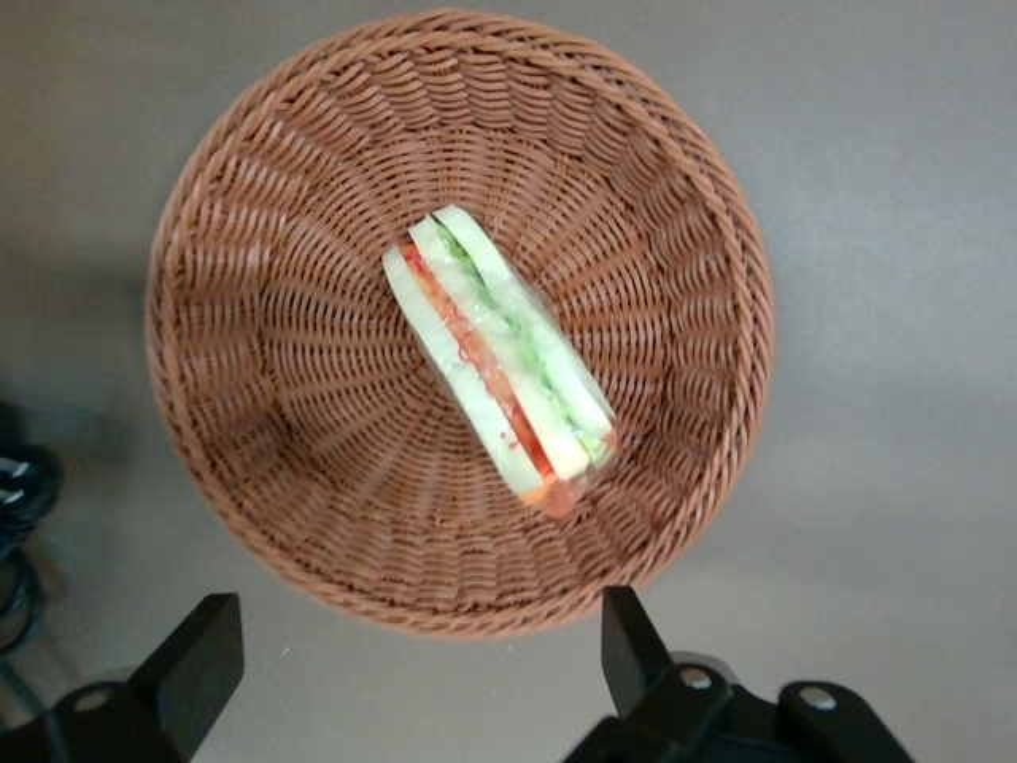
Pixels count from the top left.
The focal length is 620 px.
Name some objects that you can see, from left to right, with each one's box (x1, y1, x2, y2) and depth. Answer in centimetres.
brown wicker basket: [148, 10, 772, 637]; 33.7 cm
wrapped sandwich: [383, 205, 618, 517]; 22.7 cm

